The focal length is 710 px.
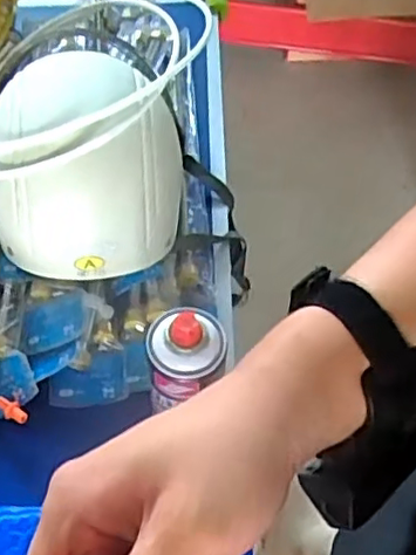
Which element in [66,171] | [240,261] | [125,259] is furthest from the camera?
[240,261]

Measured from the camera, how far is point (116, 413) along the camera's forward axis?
2.259ft

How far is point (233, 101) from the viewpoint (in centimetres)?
208.5

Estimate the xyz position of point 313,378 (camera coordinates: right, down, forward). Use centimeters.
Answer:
(4.2, 4.1, 28.7)

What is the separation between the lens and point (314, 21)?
1972 mm

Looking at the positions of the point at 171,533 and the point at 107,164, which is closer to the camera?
the point at 171,533

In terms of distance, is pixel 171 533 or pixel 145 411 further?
pixel 145 411

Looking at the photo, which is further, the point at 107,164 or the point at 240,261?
the point at 240,261

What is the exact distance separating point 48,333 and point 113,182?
165mm

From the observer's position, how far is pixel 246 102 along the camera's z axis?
82.43 inches

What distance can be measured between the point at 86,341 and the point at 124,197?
14.7cm

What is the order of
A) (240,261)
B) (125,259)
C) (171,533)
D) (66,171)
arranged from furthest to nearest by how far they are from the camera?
(240,261)
(125,259)
(66,171)
(171,533)

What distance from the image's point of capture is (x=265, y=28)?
2025 mm

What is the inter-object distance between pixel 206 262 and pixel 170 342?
0.807 feet

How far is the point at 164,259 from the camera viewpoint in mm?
766

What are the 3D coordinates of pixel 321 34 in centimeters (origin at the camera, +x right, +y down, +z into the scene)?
(31.1, -67.5, 203.8)

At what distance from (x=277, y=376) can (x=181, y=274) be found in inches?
19.29

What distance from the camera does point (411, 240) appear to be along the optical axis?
0.346m

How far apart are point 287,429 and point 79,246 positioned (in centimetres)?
44.9

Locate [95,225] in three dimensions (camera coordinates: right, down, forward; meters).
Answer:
(-0.109, -0.050, 0.678)

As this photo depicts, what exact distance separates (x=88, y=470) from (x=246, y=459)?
0.058m

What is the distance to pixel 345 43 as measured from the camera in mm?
2056

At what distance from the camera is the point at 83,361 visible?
69.2 cm
